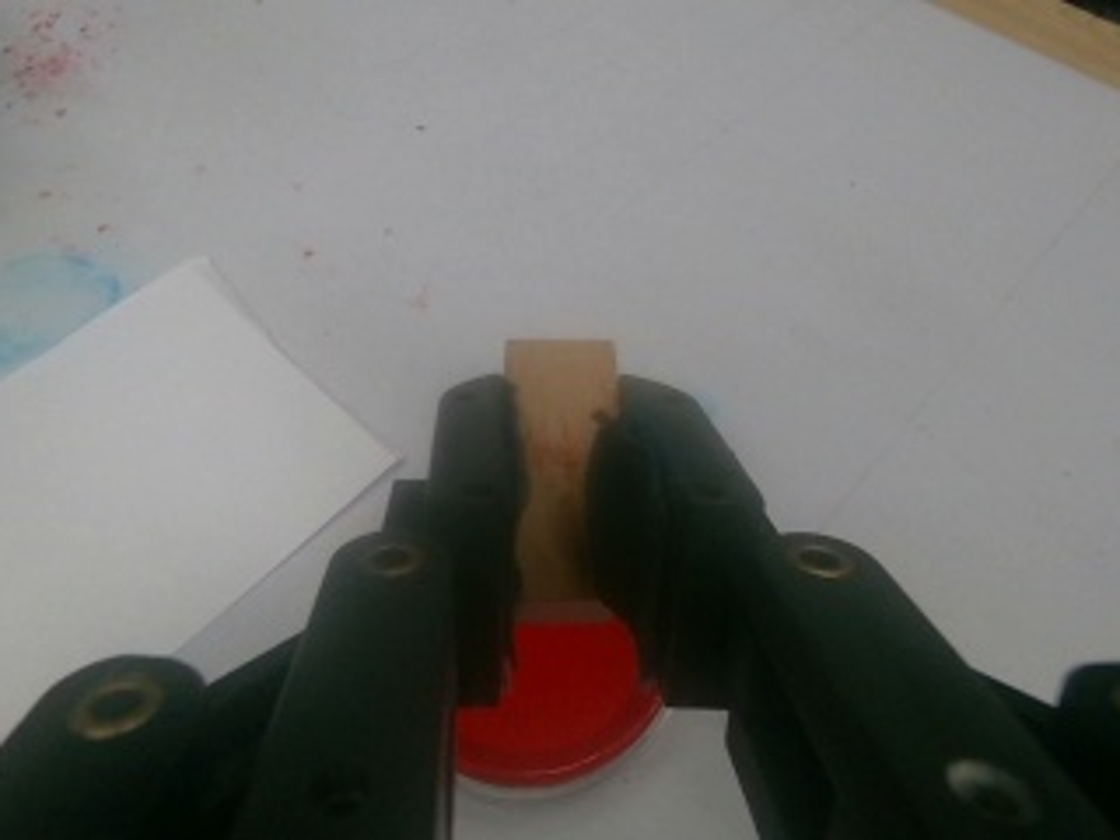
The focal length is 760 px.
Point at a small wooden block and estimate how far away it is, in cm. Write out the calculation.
Pixel: (561, 411)
Edges: (561, 341), (561, 617)
Apparent size = 617 − 341 = 276 px
Actual size ≈ 4.0 cm
Depth = focal length × actual size ÷ apparent size = 760 × 4.0 ÷ 276 = 11.0 cm
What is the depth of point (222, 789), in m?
0.061
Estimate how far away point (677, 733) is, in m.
0.181
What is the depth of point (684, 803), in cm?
17.4
